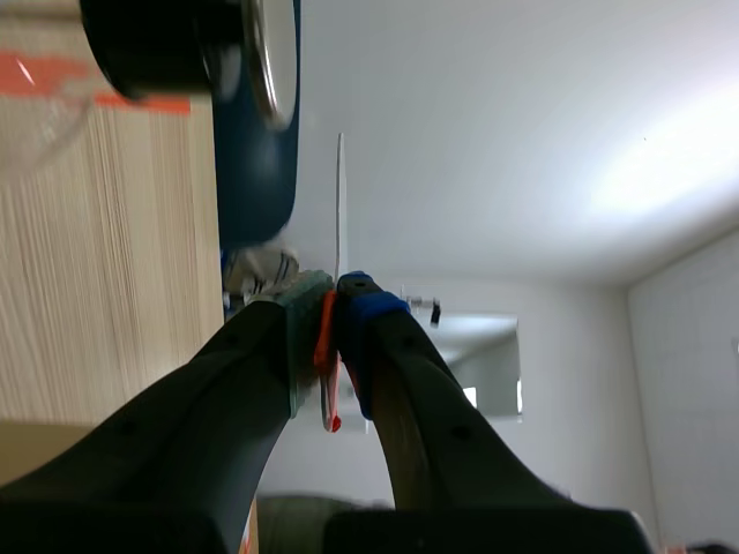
The spot at pixel (273,174) appears at a camera distance of 1.9 feet.
The spot at pixel (385,236) lies at roughly 6.9 feet from the camera.
Measured from the camera, the spot at pixel (357,223) is 6.5 feet away.
The camera is separated from the spot at pixel (316,339) by 0.4 feet.
As for the spot at pixel (69,412) and the spot at pixel (521,357), the farther away is the spot at pixel (521,357).
